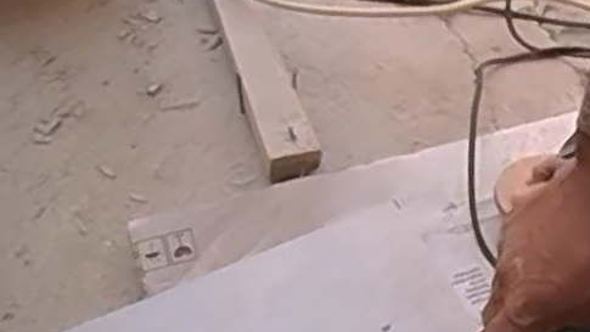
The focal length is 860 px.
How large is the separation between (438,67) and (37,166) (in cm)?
46.0

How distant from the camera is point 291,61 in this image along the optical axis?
3.175ft

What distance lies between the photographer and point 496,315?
1.518 ft

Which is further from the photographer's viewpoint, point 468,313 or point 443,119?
point 443,119

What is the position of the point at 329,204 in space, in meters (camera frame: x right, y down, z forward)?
(0.034, 0.039, 0.858)

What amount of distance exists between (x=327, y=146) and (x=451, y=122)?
145mm

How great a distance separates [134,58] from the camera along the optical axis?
3.261 feet

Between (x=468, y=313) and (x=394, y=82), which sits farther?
(x=394, y=82)

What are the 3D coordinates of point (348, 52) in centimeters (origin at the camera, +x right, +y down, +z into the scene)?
(6.2, -13.1, 99.2)

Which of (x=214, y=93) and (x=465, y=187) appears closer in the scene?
(x=465, y=187)

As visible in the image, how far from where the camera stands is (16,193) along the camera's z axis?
892 mm

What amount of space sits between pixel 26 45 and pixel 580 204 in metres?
0.748

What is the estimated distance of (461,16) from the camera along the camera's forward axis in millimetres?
1018

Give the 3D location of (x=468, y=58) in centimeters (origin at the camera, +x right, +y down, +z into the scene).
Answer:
(20.3, -12.5, 99.4)

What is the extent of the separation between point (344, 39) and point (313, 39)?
3.9cm

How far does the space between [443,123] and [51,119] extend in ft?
1.411

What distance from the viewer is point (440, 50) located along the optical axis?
100.4 cm

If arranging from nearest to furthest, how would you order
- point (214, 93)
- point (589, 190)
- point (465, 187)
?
point (589, 190)
point (465, 187)
point (214, 93)

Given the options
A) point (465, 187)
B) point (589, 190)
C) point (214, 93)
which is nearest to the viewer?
point (589, 190)

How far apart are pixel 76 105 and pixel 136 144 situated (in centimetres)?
9.2

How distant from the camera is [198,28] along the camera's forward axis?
1.026m

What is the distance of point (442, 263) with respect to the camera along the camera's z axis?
0.828m

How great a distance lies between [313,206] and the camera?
2.800ft
